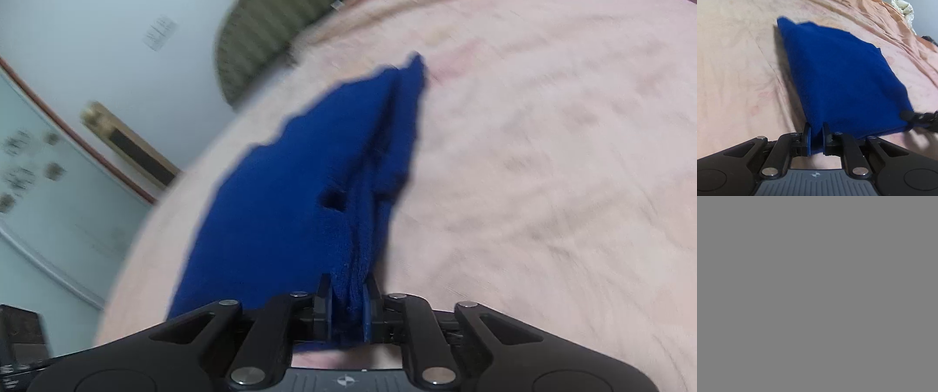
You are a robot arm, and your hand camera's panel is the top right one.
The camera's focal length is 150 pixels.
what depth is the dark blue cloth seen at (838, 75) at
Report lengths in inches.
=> ~8.3 inches
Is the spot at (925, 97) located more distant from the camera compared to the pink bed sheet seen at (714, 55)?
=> yep
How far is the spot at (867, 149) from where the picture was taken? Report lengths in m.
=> ~0.091 meters
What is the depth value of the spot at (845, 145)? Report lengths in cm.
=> ~8.7 centimeters
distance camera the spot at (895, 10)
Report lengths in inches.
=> ~25.4 inches
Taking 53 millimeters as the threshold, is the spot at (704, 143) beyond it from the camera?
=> yep
